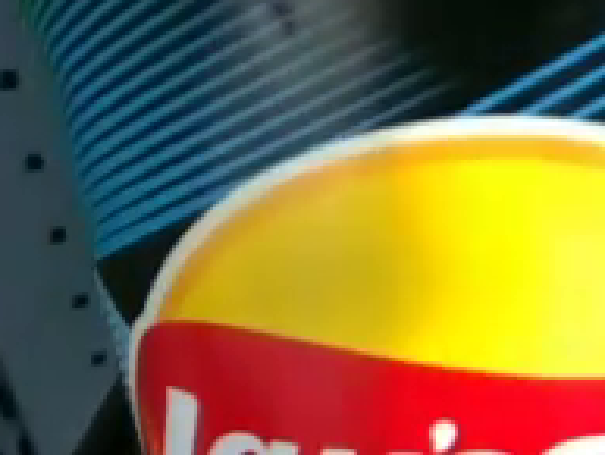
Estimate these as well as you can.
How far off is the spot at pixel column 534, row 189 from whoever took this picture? 5.2 cm.
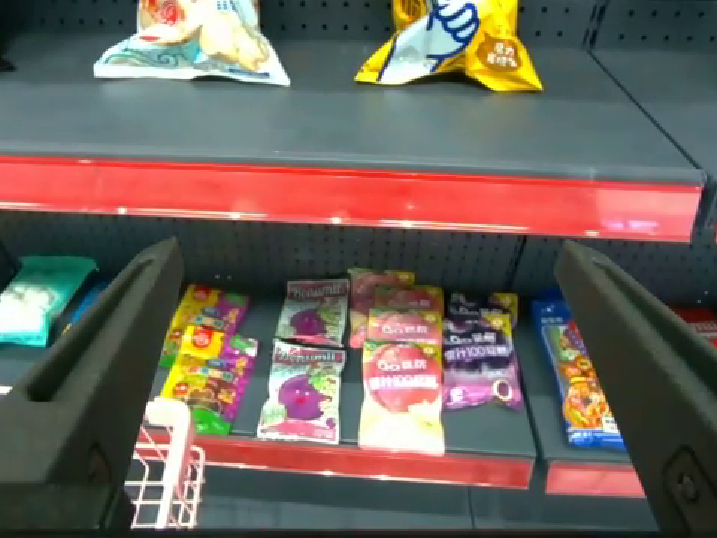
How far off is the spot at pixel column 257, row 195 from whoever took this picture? 35.0 cm.
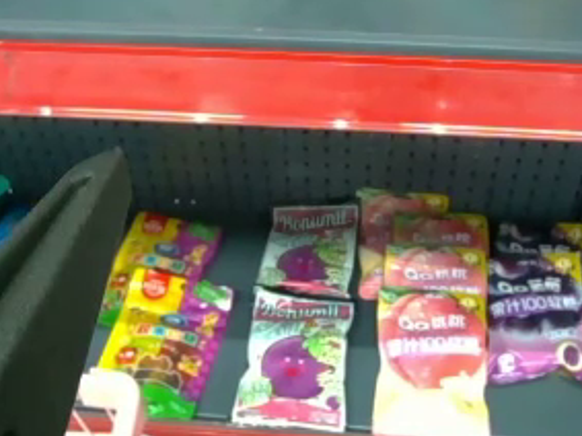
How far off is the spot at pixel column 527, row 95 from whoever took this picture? 33.8 cm.
